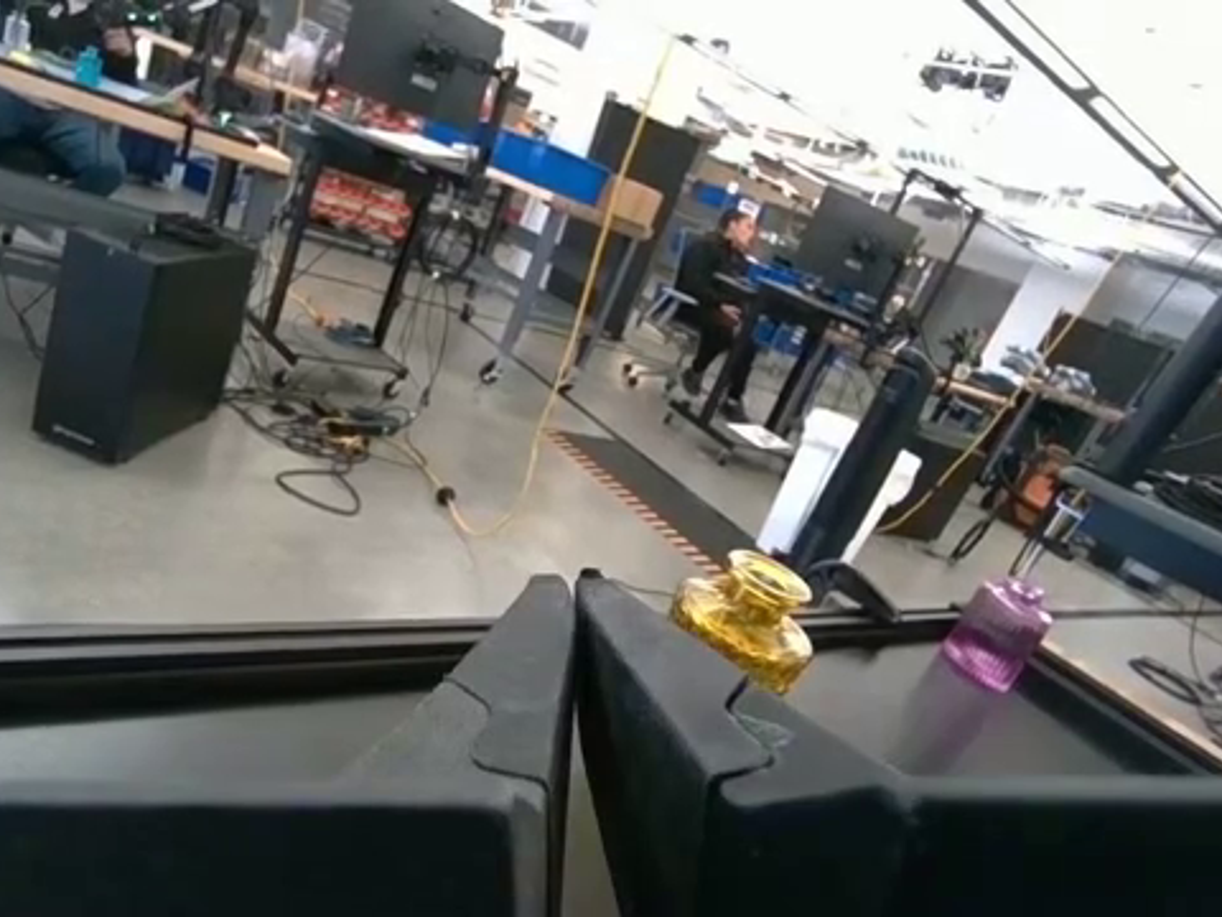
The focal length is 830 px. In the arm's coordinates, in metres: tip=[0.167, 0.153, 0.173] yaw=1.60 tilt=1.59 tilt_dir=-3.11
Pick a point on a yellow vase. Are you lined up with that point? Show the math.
Yellow vase: pixel (744, 617)
Spot straight below the gripper: below the picture
Offset right in the picture: about 0.158 m
Offset up in the picture: about 0.267 m
Picture right, in the arm's axes = (cos(yaw), sin(yaw)) = (cos(1.60), sin(1.60)) = (-0.029, 1.000)
Picture up, in the arm's axes = (-sin(yaw), cos(yaw)) = (-1.000, -0.029)
Move = offset right * picture right + offset up * picture up = 0.158 * (-0.029, 1.000) + 0.267 * (-1.000, -0.029) = (-0.272, 0.150) m
New position = tip + move = (0.167, 0.153) + (-0.272, 0.150) = (-0.105, 0.303) m
Distance to move = sqrt((-0.272)^2 + 0.150^2) = 0.311 m
Lined up (within 0.02 m)? 0.311 >= 0.02, so no
